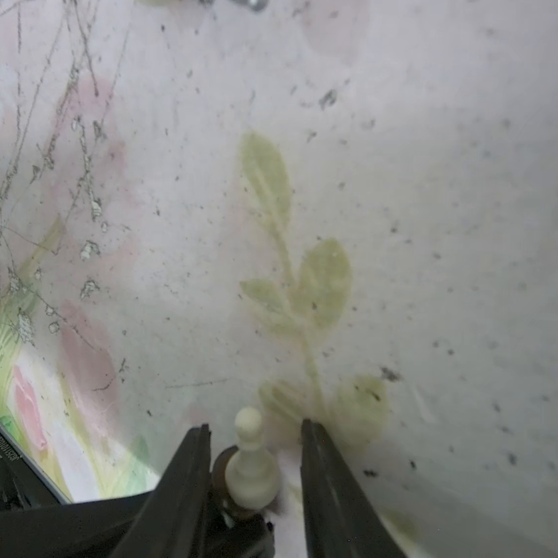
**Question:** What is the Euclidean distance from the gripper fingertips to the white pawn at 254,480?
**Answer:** Approximately 1.4 centimeters.

